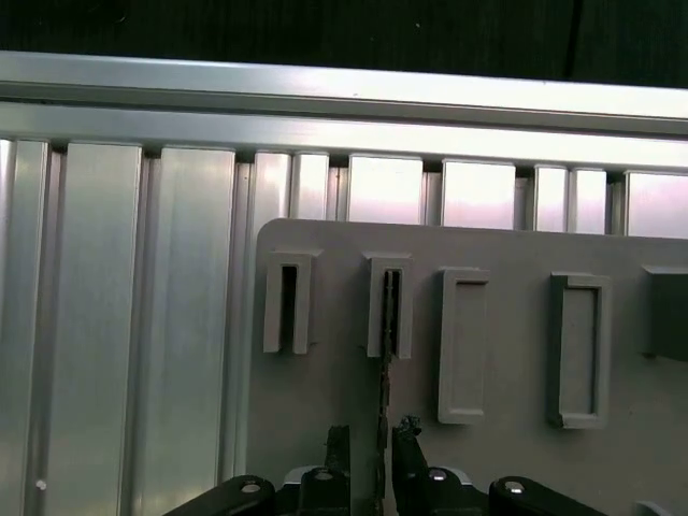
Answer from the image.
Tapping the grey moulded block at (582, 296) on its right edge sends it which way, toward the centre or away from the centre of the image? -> toward the centre
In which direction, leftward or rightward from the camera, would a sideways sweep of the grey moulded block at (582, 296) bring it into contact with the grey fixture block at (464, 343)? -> leftward
